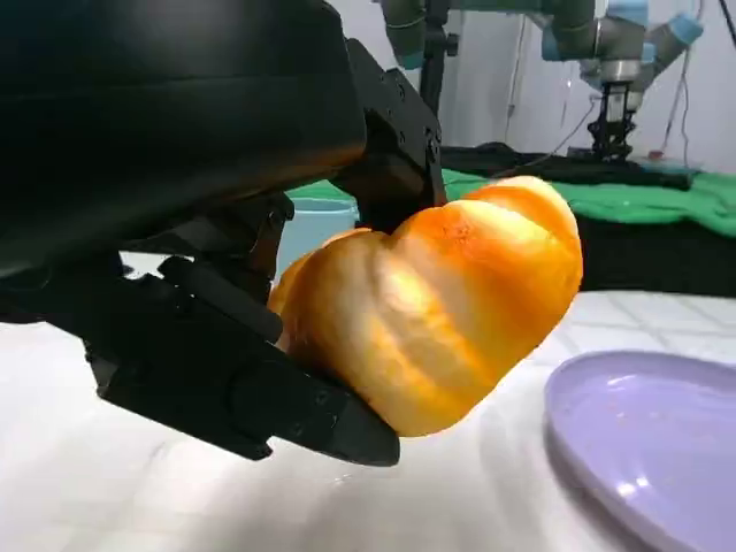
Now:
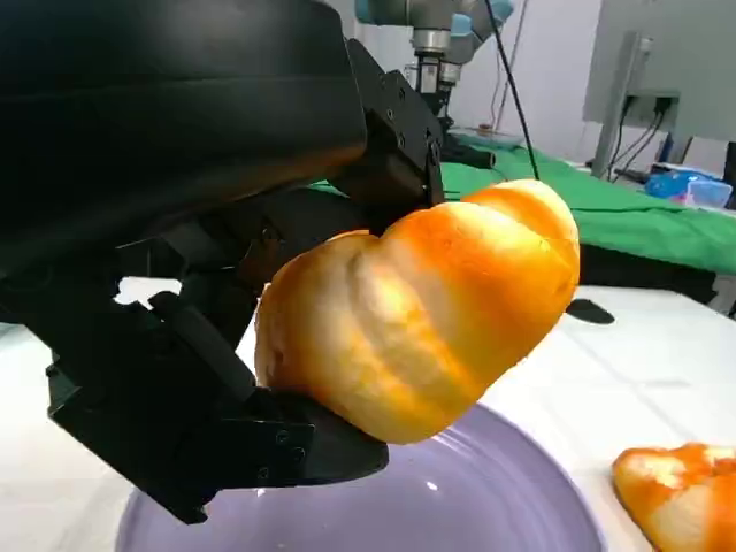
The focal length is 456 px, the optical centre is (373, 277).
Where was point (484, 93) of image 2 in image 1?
[650, 120]
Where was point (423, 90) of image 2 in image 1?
[609, 118]
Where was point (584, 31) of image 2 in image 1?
out of view
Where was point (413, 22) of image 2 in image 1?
[601, 54]
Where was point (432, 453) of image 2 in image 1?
out of view
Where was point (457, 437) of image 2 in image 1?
out of view
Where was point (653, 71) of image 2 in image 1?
out of view
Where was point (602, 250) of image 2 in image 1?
out of view
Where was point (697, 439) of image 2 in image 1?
out of view
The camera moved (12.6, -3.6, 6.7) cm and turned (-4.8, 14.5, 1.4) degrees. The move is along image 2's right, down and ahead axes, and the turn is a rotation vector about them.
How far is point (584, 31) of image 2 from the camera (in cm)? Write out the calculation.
In image 1: out of view, so can't triangulate
Depth by eye ≈ 150.2 cm
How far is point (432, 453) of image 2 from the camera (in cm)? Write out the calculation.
In image 1: out of view, so can't triangulate
Depth by eye ≈ 25.2 cm
